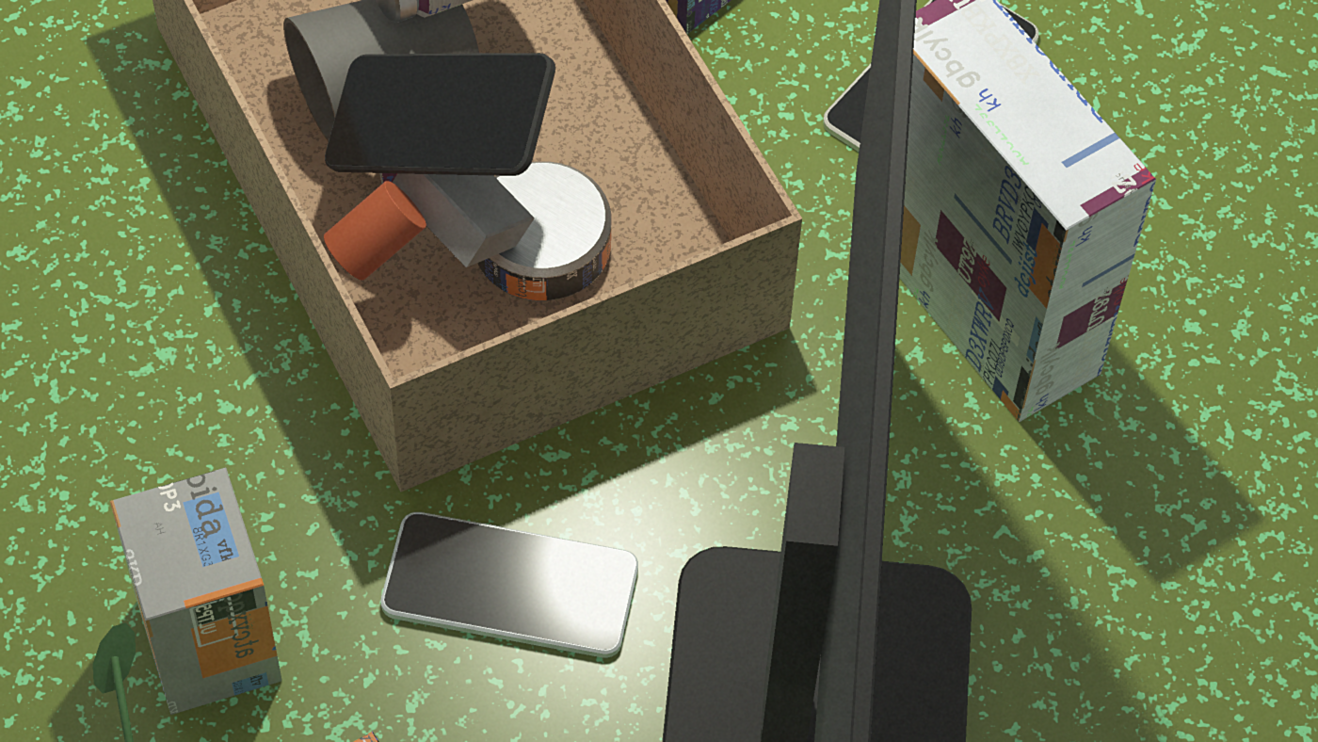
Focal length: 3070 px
Query: depth from camera for the can located at (554, 234)
Report lengths in meters.
Result: about 1.86 meters
Query: Find the distance between the point at (1025, 274) and the camera. Report lengths in meters.
Result: about 1.74 meters
Query: If I drew a straight line from the can located at (554, 234) to the point at (238, 347), how long would it be, in meters?
Result: about 0.20 meters
Query: what depth is the cylinder located at (375, 231) at
Report lengths in meters.
Result: about 1.80 meters
Query: So how far is the point at (1104, 233) from the cylinder located at (375, 231), in meters?
Result: about 0.42 meters
Query: the block located at (468, 213) further than 0.9 meters from cam
Result: yes
Query: what is distance of the point at (641, 176) to the camera
Report lengths in meters.
Result: about 1.93 meters
Query: How far away from the viewer does the box located at (198, 589) sit, in meters?
Result: about 1.64 meters
